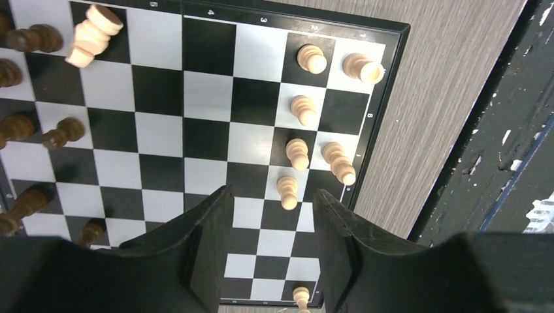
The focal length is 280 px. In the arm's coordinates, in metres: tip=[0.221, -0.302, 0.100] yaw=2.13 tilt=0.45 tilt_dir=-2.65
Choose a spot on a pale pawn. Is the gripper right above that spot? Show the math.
Pale pawn: pixel (296, 147)
Spot straight below the gripper: (268, 145)
Offset right in the image ≈ 0.019 m
Offset up in the image ≈ 0.001 m
Image right, in the arm's axes = (cos(yaw), sin(yaw)) = (cos(2.13), sin(2.13)) = (-0.531, 0.848)
Image up, in the arm's axes = (-sin(yaw), cos(yaw)) = (-0.848, -0.531)
Move = offset right × image right + offset up × image up = 0.019 × (-0.531, 0.848) + 0.001 × (-0.848, -0.531) = (-0.011, 0.016) m
Target = tip + move = (0.221, -0.302) + (-0.011, 0.016) = (0.210, -0.286) m
Length of the move = √((-0.011)² + 0.016²) = 0.019 m
Lined up (within 0.02 m)? 0.019 < 0.02, so yes
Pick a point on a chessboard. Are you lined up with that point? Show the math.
Chessboard: pixel (178, 99)
Spot straight below the gripper: (268, 145)
Offset right in the image ≈ -0.061 m
Offset up in the image ≈ 0.035 m
Image right, in the arm's axes = (cos(yaw), sin(yaw)) = (cos(2.13), sin(2.13)) = (-0.531, 0.848)
Image up, in the arm's axes = (-sin(yaw), cos(yaw)) = (-0.848, -0.531)
Move = offset right × image right + offset up × image up = -0.061 × (-0.531, 0.848) + 0.035 × (-0.848, -0.531) = (0.003, -0.070) m
Target = tip + move = (0.221, -0.302) + (0.003, -0.070) = (0.224, -0.372) m
Length of the move = √(0.003² + (-0.070)²) = 0.070 m
Lined up (within 0.02 m)? 0.070 ≥ 0.02, so no
